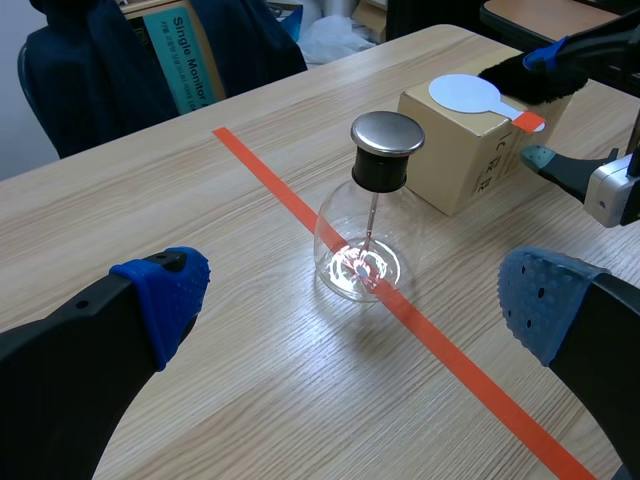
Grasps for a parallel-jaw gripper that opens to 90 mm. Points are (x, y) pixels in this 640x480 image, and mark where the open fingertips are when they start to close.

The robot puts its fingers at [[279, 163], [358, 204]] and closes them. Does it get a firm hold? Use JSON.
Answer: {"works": false, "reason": "misses"}

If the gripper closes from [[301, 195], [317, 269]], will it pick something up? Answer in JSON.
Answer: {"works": false, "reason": "slips"}

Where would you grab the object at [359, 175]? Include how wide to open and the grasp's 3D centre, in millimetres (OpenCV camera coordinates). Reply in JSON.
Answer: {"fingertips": [[329, 171], [429, 153]], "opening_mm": 77, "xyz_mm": [41, -63, 285]}

